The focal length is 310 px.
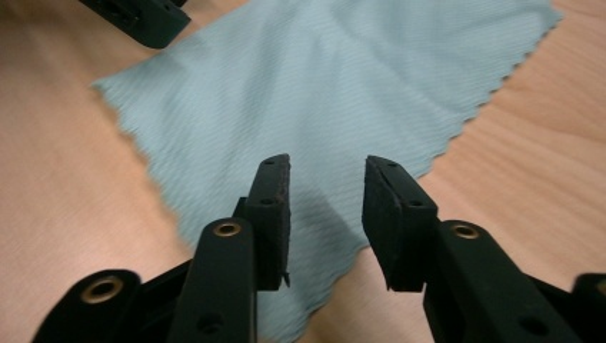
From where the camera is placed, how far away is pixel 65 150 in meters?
0.128

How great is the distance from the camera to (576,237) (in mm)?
123

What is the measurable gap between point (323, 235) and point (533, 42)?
174 millimetres

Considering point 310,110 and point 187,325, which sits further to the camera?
point 310,110

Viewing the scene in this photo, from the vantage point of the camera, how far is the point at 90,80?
0.147 m

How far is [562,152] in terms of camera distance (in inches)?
5.64

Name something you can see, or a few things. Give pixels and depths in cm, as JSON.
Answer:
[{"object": "cloth", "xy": [322, 86], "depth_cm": 15.3}]

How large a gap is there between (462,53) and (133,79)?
0.569ft

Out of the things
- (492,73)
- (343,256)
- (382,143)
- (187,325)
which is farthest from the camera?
(492,73)

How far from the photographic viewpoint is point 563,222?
0.412 ft

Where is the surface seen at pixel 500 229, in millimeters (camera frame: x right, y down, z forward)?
(79, 23, 123)

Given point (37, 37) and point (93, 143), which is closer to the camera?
point (93, 143)

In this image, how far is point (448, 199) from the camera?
0.419ft

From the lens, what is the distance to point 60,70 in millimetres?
149

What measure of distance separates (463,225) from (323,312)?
0.187ft

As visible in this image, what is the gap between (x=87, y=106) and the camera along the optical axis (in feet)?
0.459

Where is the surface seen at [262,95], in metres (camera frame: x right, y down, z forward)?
(-0.019, -0.036, 0.148)

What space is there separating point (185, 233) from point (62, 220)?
0.046 metres
